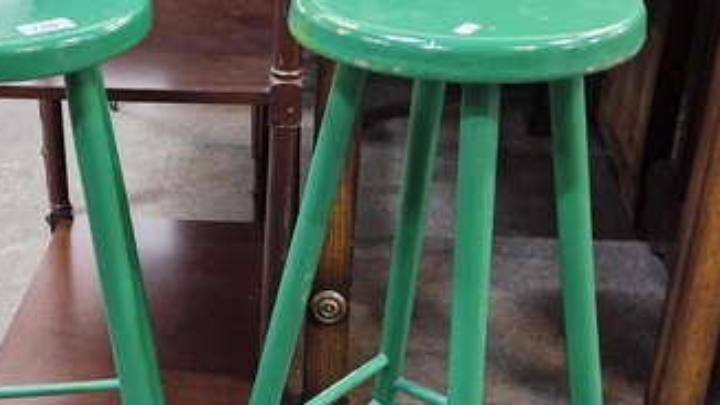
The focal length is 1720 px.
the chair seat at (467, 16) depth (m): 1.51
